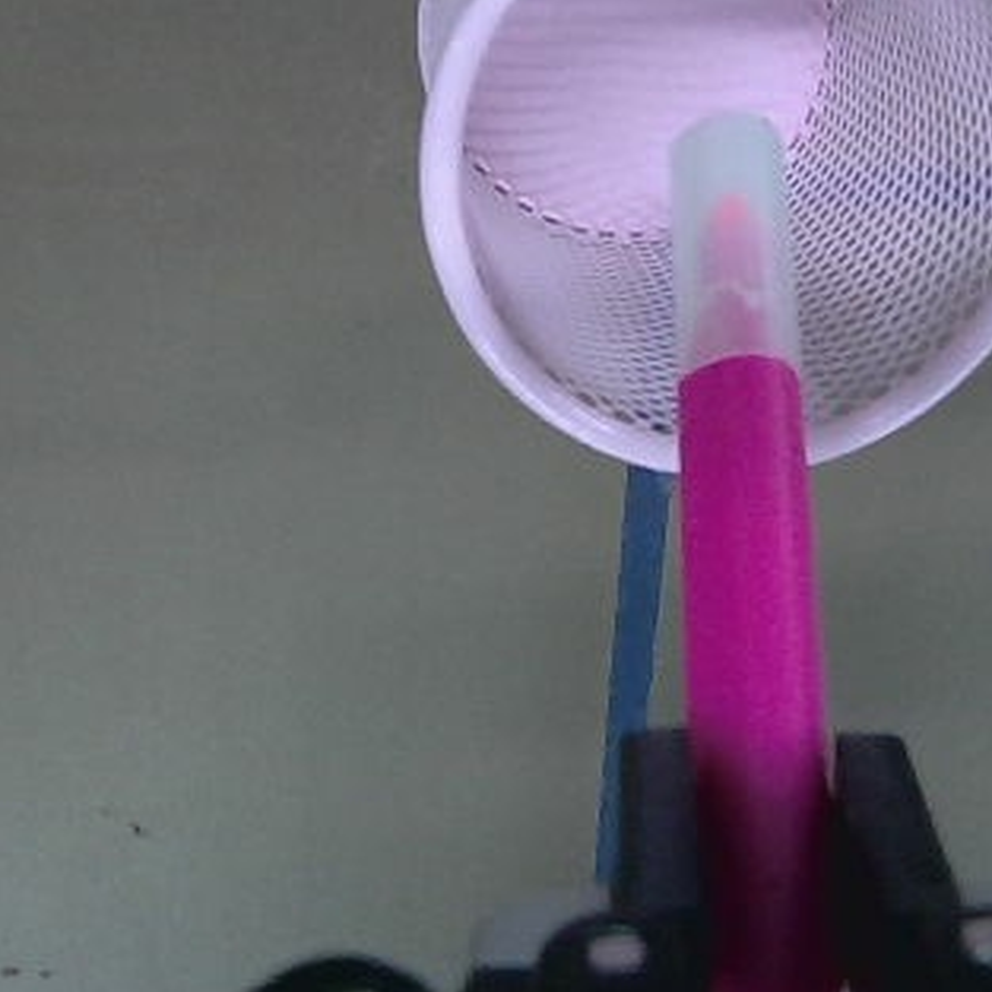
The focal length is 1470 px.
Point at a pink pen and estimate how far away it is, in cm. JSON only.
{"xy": [746, 549], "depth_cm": 16.2}
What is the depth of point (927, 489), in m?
0.337
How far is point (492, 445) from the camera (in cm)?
31.1
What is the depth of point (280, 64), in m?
0.275
